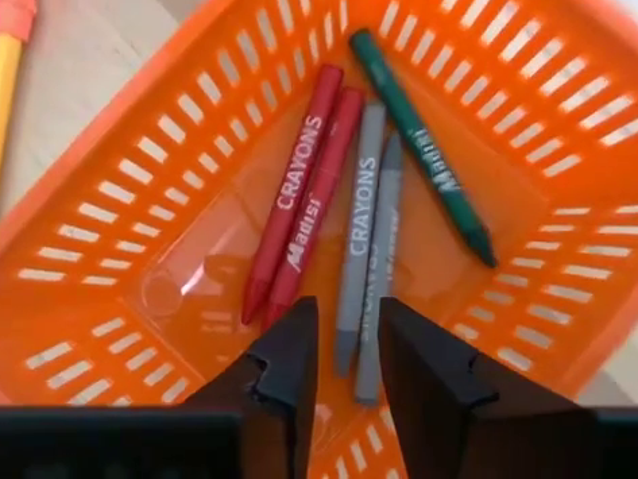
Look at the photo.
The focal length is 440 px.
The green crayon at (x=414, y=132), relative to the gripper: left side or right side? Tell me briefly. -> The green crayon at (x=414, y=132) lies to the gripper's right.
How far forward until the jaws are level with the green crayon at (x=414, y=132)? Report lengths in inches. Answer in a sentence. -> Projected onto the approach axis, the distance from the fingertips to the green crayon at (x=414, y=132) comes to 2.0 inches.
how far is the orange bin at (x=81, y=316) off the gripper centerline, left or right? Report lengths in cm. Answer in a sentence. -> The horizontal offset in the image from the tool tip to the orange bin at (x=81, y=316) is 7.7 centimetres left.
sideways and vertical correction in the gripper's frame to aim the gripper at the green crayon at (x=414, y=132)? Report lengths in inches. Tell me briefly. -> Go 0.9 inches right and 1.5 inches up.
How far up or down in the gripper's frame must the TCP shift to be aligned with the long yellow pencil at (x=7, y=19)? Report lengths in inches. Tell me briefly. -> The gripper should go 2.9 inches up.
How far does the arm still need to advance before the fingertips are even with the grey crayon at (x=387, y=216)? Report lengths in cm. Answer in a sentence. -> Along where the gripper points, the separation between its tips and the grey crayon at (x=387, y=216) is 3.8 centimetres.
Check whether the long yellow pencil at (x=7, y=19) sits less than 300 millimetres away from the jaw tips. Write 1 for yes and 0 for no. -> 1
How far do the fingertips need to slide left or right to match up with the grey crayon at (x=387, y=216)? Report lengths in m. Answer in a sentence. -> To be in line with the grey crayon at (x=387, y=216), the fingertips should slide 0.014 metres right.
